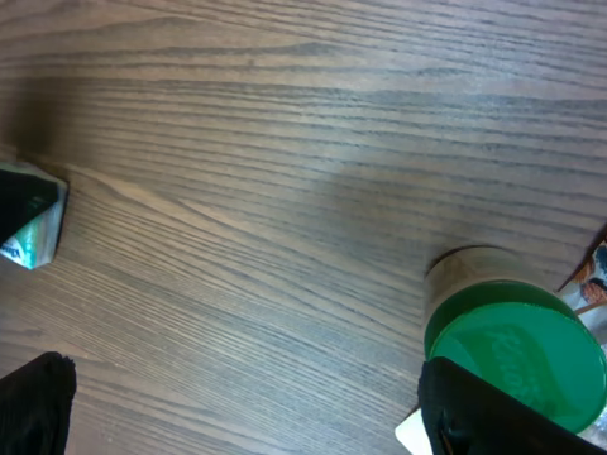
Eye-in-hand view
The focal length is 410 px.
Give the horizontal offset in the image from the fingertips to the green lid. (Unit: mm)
right 105
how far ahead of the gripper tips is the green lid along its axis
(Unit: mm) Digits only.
58
